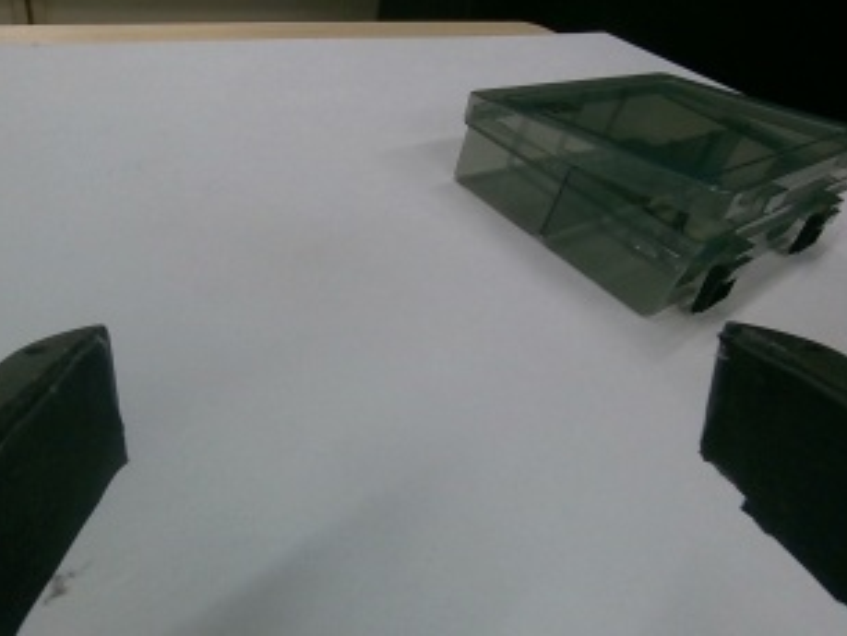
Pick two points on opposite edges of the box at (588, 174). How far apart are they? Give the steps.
True size ≈ 19.9 cm
Opposite edges: (466, 140), (815, 239)
Size in pixels = √((815 − 466)² + (239 − 140)²) = 363 px
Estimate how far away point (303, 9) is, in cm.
177.5
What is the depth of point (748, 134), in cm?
36.9
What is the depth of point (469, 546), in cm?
16.1
